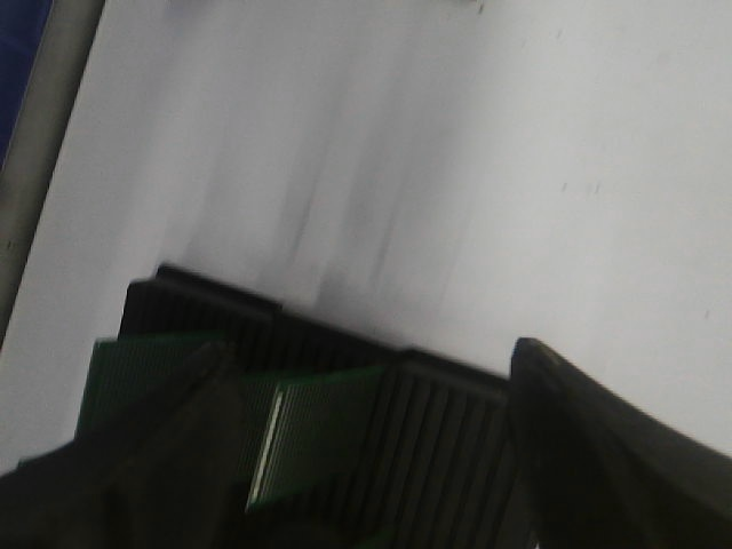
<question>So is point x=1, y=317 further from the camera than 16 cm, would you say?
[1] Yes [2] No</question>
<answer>[1] Yes</answer>
